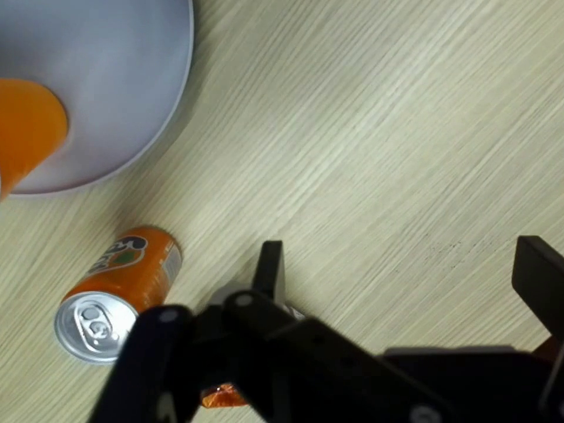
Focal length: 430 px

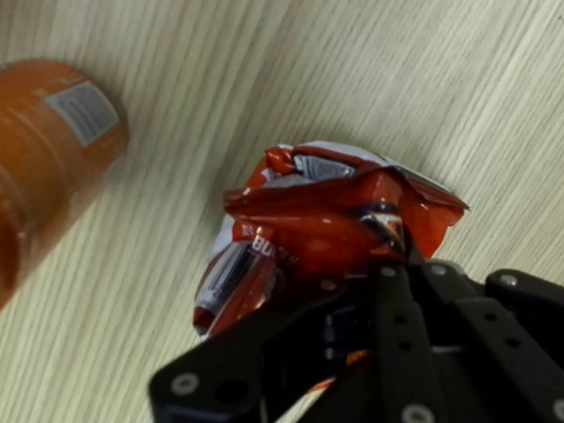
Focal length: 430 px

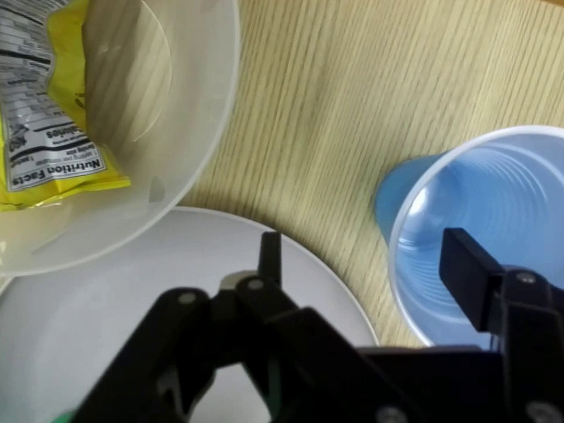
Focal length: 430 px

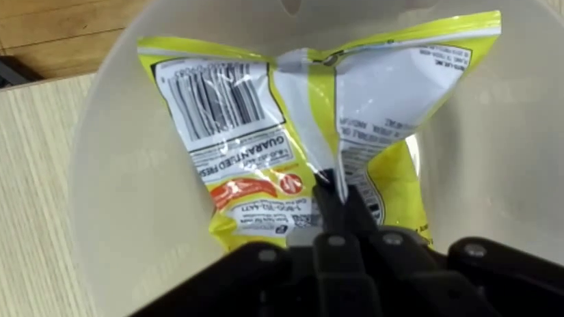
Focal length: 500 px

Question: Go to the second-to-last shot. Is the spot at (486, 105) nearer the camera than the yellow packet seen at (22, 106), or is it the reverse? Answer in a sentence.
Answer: It looks like the yellow packet seen at (22, 106) is nearer.

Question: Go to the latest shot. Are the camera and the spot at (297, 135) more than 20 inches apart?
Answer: no

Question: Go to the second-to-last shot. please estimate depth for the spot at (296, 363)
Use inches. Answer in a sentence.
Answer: I'd estimate 3.4 inches.

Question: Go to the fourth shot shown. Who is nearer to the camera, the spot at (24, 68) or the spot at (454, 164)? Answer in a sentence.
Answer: The spot at (454, 164) is closer.

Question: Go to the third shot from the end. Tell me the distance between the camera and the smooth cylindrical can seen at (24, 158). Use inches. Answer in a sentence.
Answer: Its depth is about 4.4 inches.

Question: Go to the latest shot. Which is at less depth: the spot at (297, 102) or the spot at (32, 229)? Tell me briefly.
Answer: Closer: the spot at (297, 102)

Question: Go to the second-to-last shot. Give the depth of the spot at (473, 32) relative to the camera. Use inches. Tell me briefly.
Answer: Somewhere near 10.2 inches.

